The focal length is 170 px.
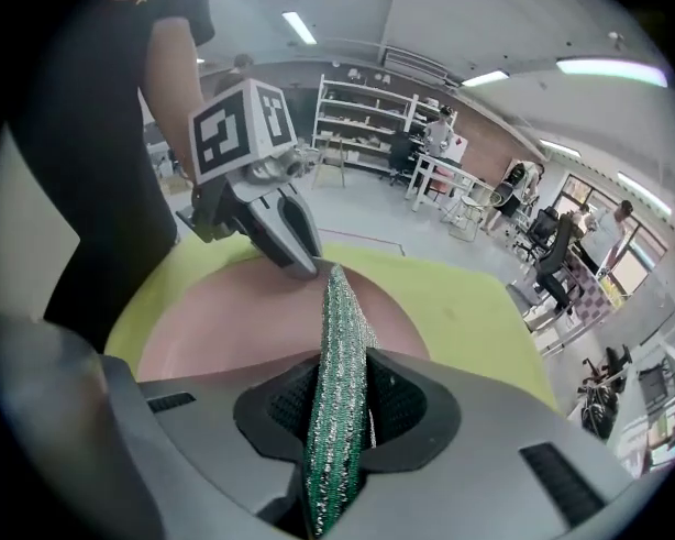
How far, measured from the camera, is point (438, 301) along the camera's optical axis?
0.218m

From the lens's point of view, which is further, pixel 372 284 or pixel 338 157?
pixel 338 157

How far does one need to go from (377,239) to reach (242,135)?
5.601ft

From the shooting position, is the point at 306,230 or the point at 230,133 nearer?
the point at 230,133

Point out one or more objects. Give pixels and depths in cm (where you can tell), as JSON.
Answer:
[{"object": "plate", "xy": [232, 320], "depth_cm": 16.0}, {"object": "scrubber", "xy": [340, 362]}]

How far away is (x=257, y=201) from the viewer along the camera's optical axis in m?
0.131

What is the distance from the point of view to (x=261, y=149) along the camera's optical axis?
0.095 meters

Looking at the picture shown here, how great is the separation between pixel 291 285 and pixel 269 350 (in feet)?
0.238

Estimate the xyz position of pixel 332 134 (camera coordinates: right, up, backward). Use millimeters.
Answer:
(-155, 2983, -3069)

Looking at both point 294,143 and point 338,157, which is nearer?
point 294,143

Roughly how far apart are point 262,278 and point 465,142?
5150 mm

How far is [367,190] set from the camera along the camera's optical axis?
2643 mm

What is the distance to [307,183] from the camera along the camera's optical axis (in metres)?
2.581

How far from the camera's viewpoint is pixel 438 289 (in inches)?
9.21

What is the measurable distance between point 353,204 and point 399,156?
2157 mm

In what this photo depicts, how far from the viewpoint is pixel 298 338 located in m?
0.163

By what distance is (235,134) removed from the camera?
0.281ft

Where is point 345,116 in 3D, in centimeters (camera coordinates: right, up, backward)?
(12.0, 334.2, -282.7)
